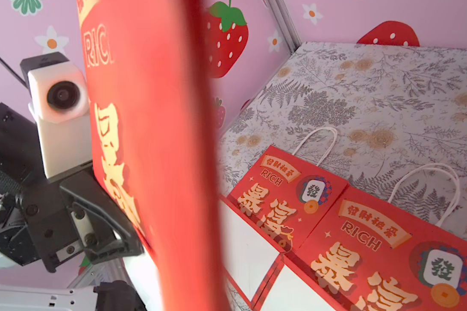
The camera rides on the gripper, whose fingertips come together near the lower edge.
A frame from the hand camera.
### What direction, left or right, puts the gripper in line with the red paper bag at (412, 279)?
Right

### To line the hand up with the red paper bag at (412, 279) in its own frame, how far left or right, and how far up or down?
0.281 m to the right / 0.234 m down

